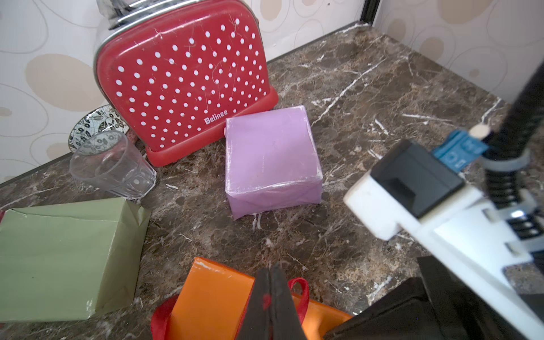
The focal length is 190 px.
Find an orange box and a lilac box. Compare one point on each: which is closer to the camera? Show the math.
Orange box: at (210, 303), depth ~ 16.1 cm
Lilac box: at (274, 175), depth ~ 25.1 cm
Compare the depths: 16.1 < 25.1
Closer: orange box
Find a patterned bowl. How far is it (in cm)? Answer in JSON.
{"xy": [102, 119], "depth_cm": 39.0}
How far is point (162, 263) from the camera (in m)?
0.285
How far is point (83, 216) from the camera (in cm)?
26.0
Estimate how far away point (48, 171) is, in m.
0.390
